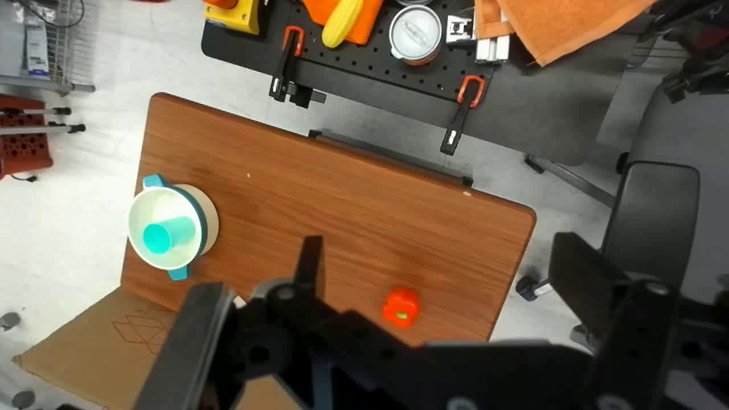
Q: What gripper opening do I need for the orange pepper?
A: Roughly 5.0 cm.
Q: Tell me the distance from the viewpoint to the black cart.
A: Roughly 61.3 cm.
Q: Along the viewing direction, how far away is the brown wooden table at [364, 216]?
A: Roughly 60.5 cm.
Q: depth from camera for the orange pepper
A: Roughly 57.1 cm.
